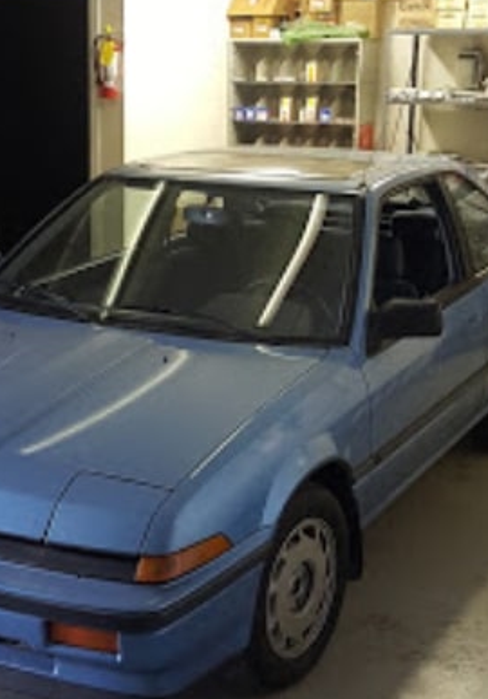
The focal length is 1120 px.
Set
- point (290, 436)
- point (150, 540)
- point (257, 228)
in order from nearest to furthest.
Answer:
point (150, 540), point (290, 436), point (257, 228)

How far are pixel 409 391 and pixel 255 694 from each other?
0.89 metres

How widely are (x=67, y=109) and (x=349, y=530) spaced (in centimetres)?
120

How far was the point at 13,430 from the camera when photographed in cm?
223

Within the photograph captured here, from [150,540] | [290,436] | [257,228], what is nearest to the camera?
[150,540]

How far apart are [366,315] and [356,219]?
1.02 ft

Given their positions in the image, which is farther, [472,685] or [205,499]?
[472,685]

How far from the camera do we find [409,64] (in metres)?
6.23

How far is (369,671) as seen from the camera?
263 cm

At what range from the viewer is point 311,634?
256 cm

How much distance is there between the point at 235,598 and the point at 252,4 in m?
4.57

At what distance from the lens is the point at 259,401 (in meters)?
2.39

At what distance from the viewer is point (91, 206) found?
10.4ft

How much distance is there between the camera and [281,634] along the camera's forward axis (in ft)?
8.00

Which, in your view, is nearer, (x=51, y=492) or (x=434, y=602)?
(x=51, y=492)

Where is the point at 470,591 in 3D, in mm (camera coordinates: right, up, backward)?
(610, -655, -3072)

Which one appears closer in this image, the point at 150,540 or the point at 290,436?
the point at 150,540

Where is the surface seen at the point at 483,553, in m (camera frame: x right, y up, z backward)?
(0.69, -0.59, -3.31)

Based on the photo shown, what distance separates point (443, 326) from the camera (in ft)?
9.96

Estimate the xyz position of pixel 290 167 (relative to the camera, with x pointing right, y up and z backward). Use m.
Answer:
(0.13, 0.52, -3.23)

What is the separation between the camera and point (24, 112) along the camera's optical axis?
6.93 feet

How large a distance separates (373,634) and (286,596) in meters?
0.48

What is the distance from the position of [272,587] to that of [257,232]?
0.97m
